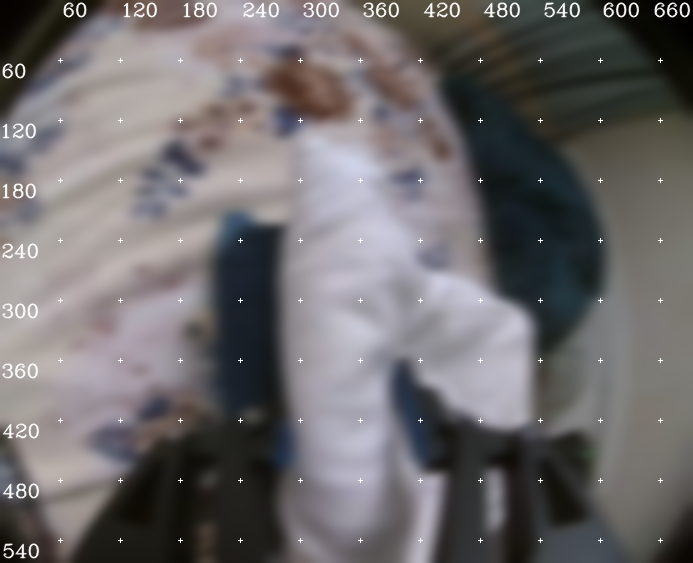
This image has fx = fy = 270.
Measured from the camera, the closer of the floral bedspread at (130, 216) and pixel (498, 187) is the floral bedspread at (130, 216).
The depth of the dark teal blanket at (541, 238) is 47.7 centimetres.
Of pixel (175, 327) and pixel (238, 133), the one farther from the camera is pixel (238, 133).
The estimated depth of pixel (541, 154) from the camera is 58.2 centimetres.
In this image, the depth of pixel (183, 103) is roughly 17.0 centimetres.
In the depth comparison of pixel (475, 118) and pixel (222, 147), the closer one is pixel (222, 147).
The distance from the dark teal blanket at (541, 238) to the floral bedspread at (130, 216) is 69.9 centimetres.
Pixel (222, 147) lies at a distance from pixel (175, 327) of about 17.6 centimetres.
